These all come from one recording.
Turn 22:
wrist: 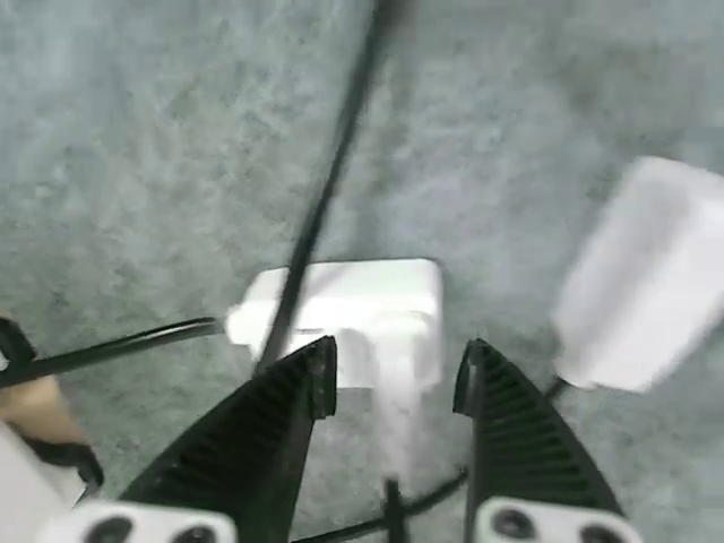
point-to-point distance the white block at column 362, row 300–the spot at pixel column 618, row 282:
2.3in
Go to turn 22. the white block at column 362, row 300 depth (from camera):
4.8in
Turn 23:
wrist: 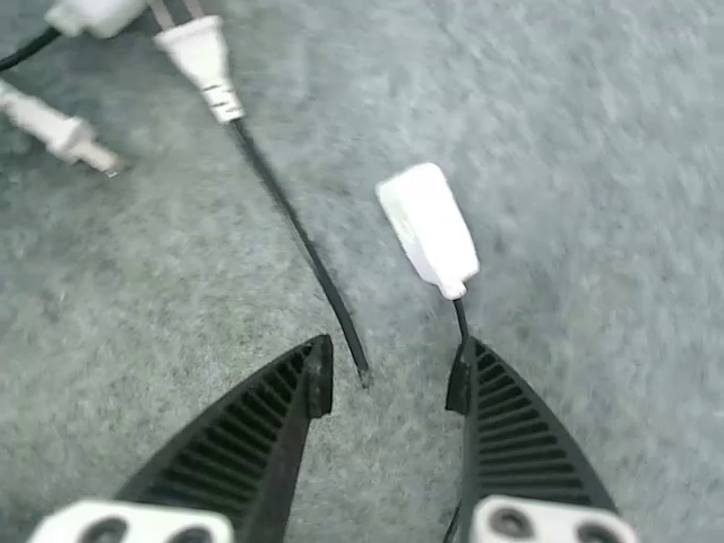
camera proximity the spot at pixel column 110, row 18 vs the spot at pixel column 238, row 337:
the spot at pixel column 110, row 18
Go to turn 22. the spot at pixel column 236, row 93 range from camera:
4.6in
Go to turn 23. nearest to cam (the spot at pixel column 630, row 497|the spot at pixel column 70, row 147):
the spot at pixel column 70, row 147
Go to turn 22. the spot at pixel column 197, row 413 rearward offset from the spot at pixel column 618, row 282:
2.0in
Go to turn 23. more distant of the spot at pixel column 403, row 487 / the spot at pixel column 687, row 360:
the spot at pixel column 687, row 360
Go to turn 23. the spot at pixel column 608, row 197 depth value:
10.1in
